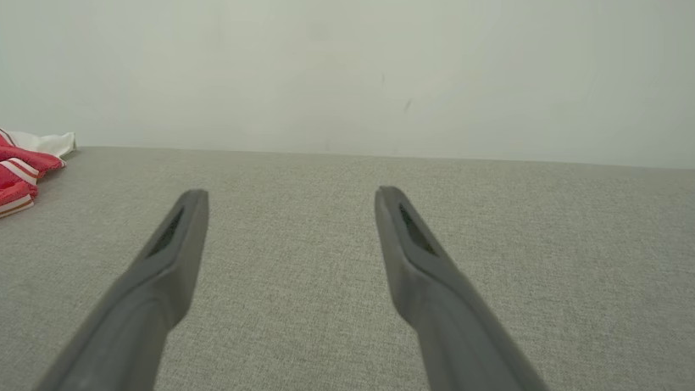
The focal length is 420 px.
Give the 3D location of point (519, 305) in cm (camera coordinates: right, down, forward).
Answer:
(9.6, 6.2, 24.4)

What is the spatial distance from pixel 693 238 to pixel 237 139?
57.7 centimetres

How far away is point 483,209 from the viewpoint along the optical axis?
33.2 cm

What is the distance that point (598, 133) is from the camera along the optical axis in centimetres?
55.1

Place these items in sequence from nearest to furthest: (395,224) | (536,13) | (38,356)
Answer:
(395,224) < (38,356) < (536,13)

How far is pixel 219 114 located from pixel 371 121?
0.825 feet

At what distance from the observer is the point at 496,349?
70mm

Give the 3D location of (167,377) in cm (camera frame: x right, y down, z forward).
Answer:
(-9.6, 9.7, 21.4)

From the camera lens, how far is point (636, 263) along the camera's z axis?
0.271 meters

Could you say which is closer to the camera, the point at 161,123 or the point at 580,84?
the point at 580,84

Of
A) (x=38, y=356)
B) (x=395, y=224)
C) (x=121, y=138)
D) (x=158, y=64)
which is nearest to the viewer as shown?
(x=395, y=224)

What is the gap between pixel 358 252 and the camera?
0.291m

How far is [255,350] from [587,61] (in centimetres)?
50.6

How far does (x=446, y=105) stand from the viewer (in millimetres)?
577

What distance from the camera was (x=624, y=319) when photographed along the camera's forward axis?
0.768 ft

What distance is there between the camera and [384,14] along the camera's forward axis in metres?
0.541

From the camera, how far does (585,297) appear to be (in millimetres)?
248

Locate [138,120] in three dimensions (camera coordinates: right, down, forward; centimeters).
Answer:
(-37.1, -13.4, 70.6)

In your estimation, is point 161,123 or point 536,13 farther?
point 161,123

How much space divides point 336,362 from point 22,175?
37.3 centimetres

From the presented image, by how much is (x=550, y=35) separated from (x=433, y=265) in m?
0.521

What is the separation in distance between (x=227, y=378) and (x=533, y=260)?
0.652 feet

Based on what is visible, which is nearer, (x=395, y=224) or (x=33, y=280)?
(x=395, y=224)
